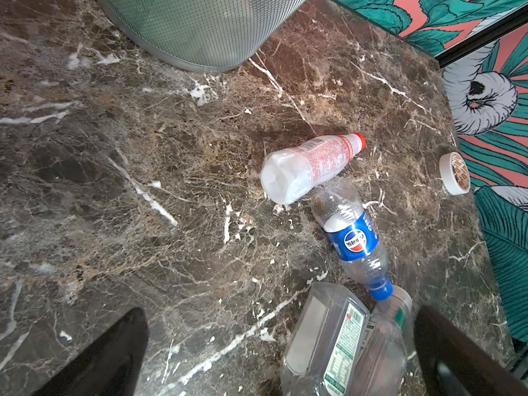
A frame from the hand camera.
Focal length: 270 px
Prompt: Answer up or down. In the frame, which way is the blue-labelled bottle at (357,238) from the red-capped bottle at (310,164)? Answer in JSON.
Response: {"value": "down"}

Prompt: Should the blue-labelled bottle at (357,238) go left or right if it is to be horizontally centred in this photo? Answer in JSON.
Response: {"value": "left"}

Prompt: Considering the gripper fingers open to 10 centimeters, is the red-capped bottle at (310,164) too wide to fit between them? Answer in JSON.
Response: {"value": false}

